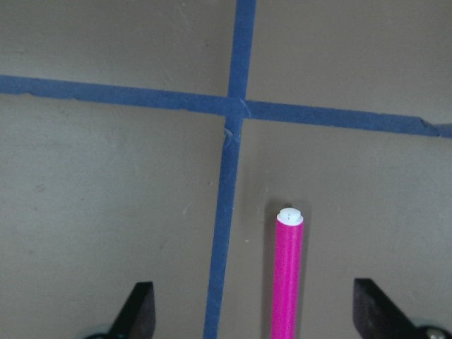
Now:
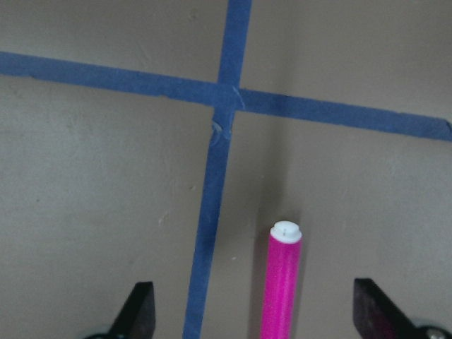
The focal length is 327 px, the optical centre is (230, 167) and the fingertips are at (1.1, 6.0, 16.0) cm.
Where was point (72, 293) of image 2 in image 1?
[113, 275]
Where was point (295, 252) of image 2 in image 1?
[298, 233]
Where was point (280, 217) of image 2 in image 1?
[284, 205]
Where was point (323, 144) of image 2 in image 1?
[317, 142]
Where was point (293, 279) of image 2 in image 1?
[297, 255]
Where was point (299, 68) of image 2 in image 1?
[294, 81]
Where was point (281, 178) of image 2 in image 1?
[284, 172]
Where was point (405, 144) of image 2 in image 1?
[386, 139]
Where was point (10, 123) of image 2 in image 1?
[59, 137]
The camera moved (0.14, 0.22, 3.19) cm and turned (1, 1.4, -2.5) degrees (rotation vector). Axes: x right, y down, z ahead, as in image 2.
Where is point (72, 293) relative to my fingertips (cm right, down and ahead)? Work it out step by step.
In image 1: (113, 275)
Lens distortion: small
Without the rotation = (113, 275) rotated by (-1, -1.4, 2.5) degrees = (98, 277)
Shift in x = 98 - 72 = 26 px
Pixels from centre = 98 - 230 = -132 px
Depth = (focal length × move right - pixels from centre × move ahead) / shift = (327 × 0.14 - (-132) × 3.19) / 26 = (45.78 - (-421.08)) / 26 = 466.86 / 26 = 18.0 cm
Right of the camera = (x - centre x) × depth / focal length = (72 - 230) × 18.0 / 327 = -8.7 cm
Down from the camera = (y - centre y) × depth / focal length = (293 - 167) × 18.0 / 327 = 6.9 cm
From the fingertips = (right, down, depth) - fingertips = (-8.7, 6.9, 18.0) - (1.1, 6.0, 16.0) = (-9.8, 0.9, 2.0) cm
Between the fingers? no
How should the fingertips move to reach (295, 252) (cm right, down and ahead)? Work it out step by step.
In image 1: (298, 233)
Lens distortion: small
Without the rotation = (298, 233) rotated by (-1, -1.4, 2.5) degrees = (287, 241)
Shift in y = 241 - 252 = -11 px
Pixels from centre = 241 - 167 = 74 px
Depth = (focal length × move down - pixels from centre × move ahead) / shift = (327 × 0.22 - 74 × 3.19) / (-11) = (71.94 - 236.06) / (-11) = -164.12 / (-11) = 14.9 cm
Right of the camera = (x - centre x) × depth / focal length = (295 - 230) × 14.9 / 327 = 3.0 cm
Down from the camera = (y - centre y) × depth / focal length = (252 - 167) × 14.9 / 327 = 3.9 cm
From the fingertips = (right, down, depth) - fingertips = (3.0, 3.9, 14.9) - (1.1, 6.0, 16.0) = (1.9, -2.1, -1.1) cm
Between the fingers? no
